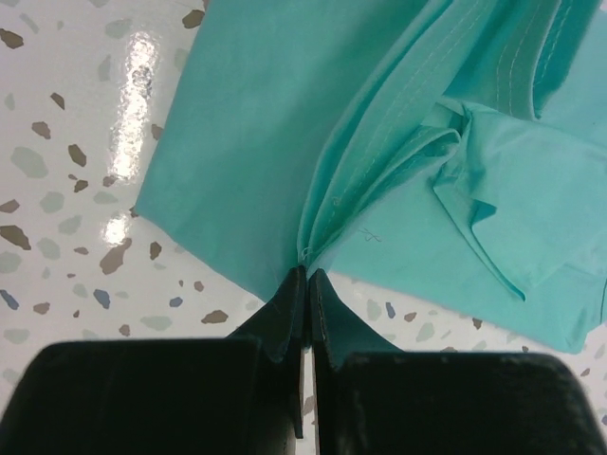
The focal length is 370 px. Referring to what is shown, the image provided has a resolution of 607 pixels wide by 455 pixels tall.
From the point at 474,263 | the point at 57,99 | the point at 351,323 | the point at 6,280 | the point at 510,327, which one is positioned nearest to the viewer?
the point at 351,323

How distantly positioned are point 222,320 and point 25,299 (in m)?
0.133

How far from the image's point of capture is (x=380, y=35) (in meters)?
0.217

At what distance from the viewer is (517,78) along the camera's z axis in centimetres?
13.2

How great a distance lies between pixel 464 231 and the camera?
0.293 metres

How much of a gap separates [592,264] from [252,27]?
1.114 feet

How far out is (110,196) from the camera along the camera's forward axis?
0.240m

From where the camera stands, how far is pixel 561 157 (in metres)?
0.289

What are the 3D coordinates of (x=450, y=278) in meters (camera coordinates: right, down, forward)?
(0.114, 0.037, 0.306)

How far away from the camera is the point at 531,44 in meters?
0.125

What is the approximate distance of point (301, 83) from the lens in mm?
224

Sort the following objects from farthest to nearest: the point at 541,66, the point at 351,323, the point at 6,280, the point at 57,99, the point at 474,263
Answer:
the point at 474,263 → the point at 6,280 → the point at 57,99 → the point at 541,66 → the point at 351,323

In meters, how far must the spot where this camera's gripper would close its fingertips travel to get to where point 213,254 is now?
0.122

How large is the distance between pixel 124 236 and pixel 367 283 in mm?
180

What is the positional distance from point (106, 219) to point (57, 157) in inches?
1.82

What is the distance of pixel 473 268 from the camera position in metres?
0.307

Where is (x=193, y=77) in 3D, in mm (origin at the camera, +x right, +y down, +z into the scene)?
(-71, -94, 223)

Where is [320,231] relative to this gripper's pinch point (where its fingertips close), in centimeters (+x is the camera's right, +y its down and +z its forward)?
(0.5, -1.9, 0.8)

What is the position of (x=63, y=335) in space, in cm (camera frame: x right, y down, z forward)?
(-17.7, 7.3, 26.3)

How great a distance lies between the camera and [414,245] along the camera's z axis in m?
0.291

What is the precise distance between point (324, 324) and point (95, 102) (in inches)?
8.40

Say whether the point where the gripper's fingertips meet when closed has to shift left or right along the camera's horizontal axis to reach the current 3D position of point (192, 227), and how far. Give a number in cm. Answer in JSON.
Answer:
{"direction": "left", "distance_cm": 7.7}

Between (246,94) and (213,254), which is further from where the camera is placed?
(213,254)

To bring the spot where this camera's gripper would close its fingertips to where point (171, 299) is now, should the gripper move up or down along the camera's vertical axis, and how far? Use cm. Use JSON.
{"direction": "down", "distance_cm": 3.0}

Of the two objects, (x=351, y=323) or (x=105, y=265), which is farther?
(x=105, y=265)

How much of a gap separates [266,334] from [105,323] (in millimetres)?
233
